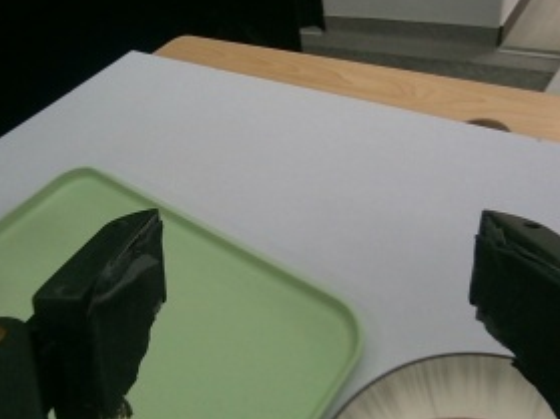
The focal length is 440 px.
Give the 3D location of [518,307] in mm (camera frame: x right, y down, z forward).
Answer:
(44, 18, 80)

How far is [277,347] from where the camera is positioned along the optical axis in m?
0.29

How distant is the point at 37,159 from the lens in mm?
532

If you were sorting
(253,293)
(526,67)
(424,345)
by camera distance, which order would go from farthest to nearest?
1. (526,67)
2. (253,293)
3. (424,345)

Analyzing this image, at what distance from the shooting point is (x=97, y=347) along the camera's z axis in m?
0.07

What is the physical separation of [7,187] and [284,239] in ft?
1.16

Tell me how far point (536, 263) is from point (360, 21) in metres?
2.06

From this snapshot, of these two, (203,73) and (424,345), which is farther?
(203,73)

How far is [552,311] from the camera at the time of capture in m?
0.07

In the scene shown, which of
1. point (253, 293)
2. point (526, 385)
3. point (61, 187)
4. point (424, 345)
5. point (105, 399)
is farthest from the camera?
point (61, 187)

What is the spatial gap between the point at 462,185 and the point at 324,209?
0.380ft

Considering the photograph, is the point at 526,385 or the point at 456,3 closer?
the point at 526,385

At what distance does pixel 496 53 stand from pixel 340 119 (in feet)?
4.82

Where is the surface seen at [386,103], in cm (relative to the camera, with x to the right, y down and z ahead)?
(12.1, -12.1, 49.5)

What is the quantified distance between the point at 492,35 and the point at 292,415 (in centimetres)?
176.5

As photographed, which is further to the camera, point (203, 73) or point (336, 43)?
point (336, 43)

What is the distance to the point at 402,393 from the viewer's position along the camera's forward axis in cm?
23.4

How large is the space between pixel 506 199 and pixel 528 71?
1.45 m

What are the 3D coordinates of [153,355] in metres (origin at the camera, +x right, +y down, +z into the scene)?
(-0.090, 0.105, 0.311)

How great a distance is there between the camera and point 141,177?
46.2cm

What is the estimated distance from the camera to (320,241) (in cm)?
35.2

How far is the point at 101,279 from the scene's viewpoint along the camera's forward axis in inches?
2.77

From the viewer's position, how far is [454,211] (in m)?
0.34
